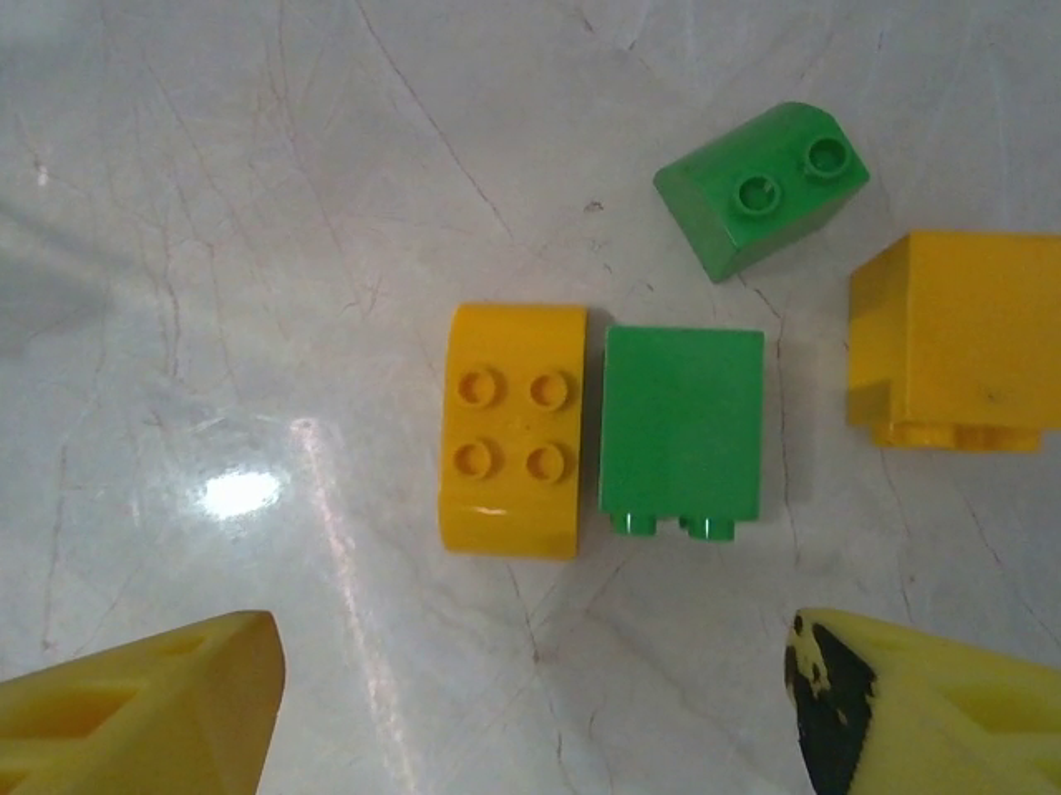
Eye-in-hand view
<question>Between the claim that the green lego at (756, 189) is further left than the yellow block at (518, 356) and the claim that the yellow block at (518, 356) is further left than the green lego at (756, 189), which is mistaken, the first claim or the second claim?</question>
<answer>the first claim</answer>
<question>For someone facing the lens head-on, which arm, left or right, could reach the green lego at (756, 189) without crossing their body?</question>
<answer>left</answer>
